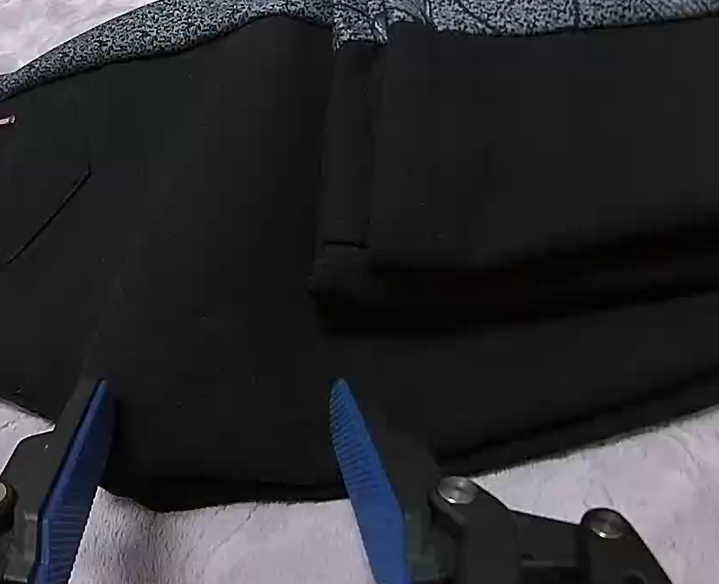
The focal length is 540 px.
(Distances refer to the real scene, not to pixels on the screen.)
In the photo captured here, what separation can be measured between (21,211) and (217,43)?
0.111 metres

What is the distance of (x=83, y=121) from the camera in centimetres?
20.7

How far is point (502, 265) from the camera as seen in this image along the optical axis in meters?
0.122

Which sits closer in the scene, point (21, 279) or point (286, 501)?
point (286, 501)

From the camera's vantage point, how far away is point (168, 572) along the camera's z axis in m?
0.109

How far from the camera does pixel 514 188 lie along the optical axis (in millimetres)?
128

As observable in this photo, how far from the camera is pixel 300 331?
0.136m

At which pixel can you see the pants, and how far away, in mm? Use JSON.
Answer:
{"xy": [233, 228], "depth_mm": 148}

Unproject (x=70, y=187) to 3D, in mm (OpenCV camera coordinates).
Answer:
(-111, -41, 184)

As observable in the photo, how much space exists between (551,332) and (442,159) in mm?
51

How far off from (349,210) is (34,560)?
0.363 ft

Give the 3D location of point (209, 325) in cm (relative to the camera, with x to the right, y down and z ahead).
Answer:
(-3.8, 0.9, 13.4)

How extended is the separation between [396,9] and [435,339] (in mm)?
115

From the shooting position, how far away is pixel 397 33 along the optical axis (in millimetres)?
164

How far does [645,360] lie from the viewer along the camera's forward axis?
0.378 feet

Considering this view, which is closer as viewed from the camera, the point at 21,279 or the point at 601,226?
the point at 601,226

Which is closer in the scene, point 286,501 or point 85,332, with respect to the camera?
point 286,501

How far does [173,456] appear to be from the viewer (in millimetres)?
116
